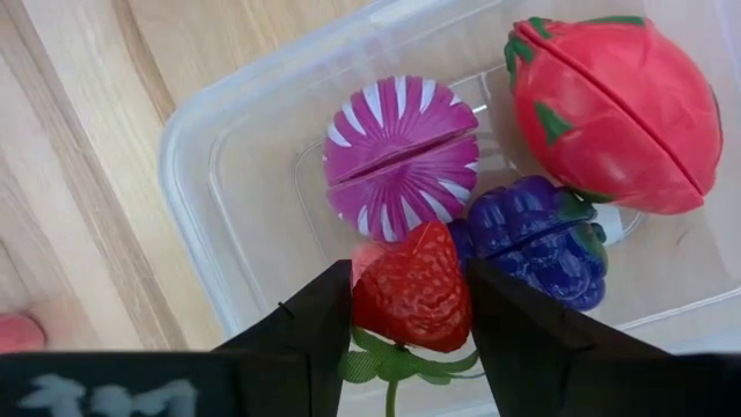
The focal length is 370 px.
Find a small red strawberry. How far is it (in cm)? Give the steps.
Location: (410, 293)
Endpoints: (354, 287), (467, 287)
Apparent size = 467 - 354 = 113 px
Real size: about 2.7 cm
Distance from the camera = focal length * real size / apparent size = 370 * 2.7 / 113 = 8.8 cm
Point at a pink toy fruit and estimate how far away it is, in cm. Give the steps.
Location: (400, 144)
Endpoints: (324, 158), (477, 158)
Apparent size = 477 - 324 = 153 px
Real size: about 4.9 cm
Distance from the camera = focal length * real size / apparent size = 370 * 4.9 / 153 = 11.8 cm
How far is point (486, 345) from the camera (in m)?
0.087
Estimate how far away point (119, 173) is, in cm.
17.3
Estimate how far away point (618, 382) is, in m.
0.047
